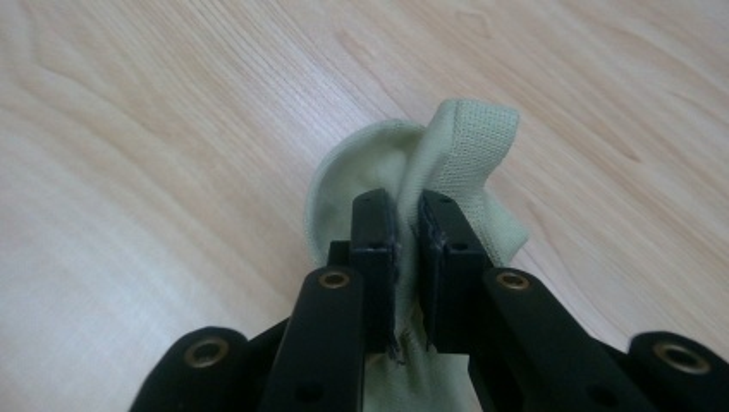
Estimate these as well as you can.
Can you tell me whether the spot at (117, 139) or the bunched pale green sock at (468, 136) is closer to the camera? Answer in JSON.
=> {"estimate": "bunched pale green sock at (468, 136)"}
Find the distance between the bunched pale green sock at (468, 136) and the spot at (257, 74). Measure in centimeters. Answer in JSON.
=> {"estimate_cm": 10.4}
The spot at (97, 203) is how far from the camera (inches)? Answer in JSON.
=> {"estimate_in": 5.5}
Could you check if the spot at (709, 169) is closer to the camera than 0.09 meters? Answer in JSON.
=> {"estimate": false}
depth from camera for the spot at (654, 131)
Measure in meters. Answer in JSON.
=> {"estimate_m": 0.181}
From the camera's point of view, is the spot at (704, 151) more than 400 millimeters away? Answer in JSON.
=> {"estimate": false}
